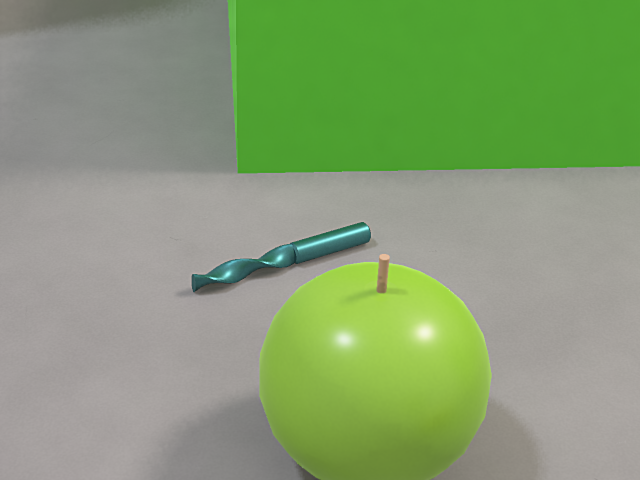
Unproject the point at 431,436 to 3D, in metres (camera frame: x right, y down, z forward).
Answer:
(0.026, 0.047, 0.242)

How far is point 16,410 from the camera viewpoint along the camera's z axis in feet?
0.956

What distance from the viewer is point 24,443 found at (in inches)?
11.06

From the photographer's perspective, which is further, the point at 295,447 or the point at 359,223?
the point at 359,223

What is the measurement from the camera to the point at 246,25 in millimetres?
369

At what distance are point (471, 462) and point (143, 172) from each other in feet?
0.609

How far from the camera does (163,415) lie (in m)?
0.292

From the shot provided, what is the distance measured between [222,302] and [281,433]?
0.089 m

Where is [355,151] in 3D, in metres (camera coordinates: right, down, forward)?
(0.014, -0.035, 0.403)

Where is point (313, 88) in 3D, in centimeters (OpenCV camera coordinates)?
(-0.2, -5.7, 38.6)

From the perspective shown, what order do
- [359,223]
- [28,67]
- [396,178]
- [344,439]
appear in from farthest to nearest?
[28,67] > [396,178] > [359,223] > [344,439]

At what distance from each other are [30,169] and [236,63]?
0.307 feet

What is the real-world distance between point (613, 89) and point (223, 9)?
0.228 meters

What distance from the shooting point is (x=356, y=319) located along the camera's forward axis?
24.5cm

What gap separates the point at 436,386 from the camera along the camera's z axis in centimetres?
24.1

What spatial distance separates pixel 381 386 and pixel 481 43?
0.185 meters

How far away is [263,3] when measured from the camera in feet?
1.197

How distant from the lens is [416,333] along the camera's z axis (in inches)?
9.58

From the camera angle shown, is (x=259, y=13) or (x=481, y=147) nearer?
(x=259, y=13)

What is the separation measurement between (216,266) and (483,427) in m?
0.111

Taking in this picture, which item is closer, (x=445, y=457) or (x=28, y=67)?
(x=445, y=457)

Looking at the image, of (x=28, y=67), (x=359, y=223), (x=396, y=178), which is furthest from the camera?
(x=28, y=67)

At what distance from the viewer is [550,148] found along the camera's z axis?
0.411m
